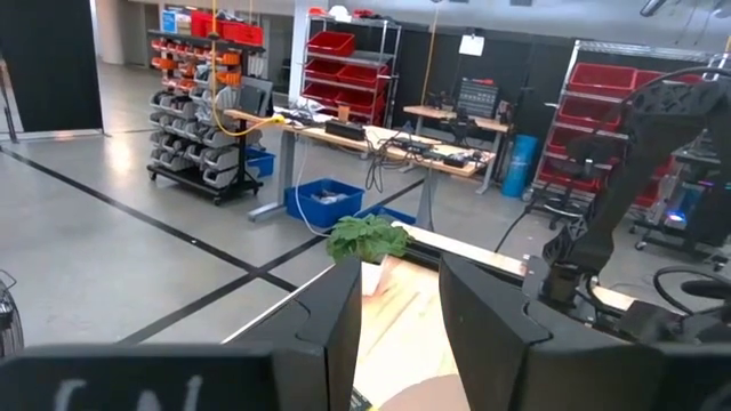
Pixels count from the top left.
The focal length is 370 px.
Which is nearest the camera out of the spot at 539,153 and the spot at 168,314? the spot at 168,314
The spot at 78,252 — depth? 210 centimetres
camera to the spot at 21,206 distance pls 251 centimetres
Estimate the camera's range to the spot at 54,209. 252 centimetres
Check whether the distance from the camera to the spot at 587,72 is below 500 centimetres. yes
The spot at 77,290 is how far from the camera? 180 centimetres
